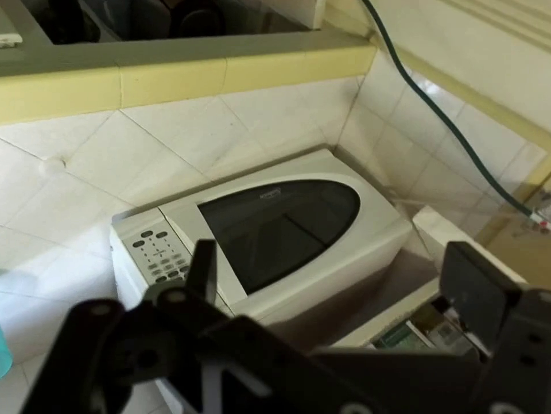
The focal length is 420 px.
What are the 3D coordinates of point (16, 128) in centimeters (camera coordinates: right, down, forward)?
(-26.2, -7.9, 41.1)

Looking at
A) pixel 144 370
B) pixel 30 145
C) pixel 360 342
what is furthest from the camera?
pixel 360 342

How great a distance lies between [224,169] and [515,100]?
1.401ft

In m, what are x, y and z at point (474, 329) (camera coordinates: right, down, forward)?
(0.064, 0.040, 0.141)

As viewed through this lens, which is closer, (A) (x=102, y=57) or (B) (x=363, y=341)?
(A) (x=102, y=57)

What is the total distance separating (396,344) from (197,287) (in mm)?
516

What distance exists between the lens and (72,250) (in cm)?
58.0

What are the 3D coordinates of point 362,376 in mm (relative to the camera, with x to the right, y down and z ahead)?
(18, 36, 90)

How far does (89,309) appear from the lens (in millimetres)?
103

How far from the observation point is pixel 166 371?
4.46 inches

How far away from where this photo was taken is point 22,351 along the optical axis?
2.162 feet

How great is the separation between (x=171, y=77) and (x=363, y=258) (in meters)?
0.39

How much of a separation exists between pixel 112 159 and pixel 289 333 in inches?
14.50

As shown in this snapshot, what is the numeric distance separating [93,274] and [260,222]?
0.902 ft

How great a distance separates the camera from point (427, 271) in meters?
0.77

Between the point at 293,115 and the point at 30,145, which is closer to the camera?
the point at 30,145

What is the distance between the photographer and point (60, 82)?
40.3 cm

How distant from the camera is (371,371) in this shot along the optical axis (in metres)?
0.09

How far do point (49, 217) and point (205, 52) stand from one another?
11.27 inches

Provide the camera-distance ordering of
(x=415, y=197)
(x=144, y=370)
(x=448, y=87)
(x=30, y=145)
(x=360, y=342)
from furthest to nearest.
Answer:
1. (x=415, y=197)
2. (x=448, y=87)
3. (x=360, y=342)
4. (x=30, y=145)
5. (x=144, y=370)

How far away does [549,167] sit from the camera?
2.009ft

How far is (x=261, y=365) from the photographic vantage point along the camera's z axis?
8.3 centimetres

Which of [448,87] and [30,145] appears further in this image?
[448,87]
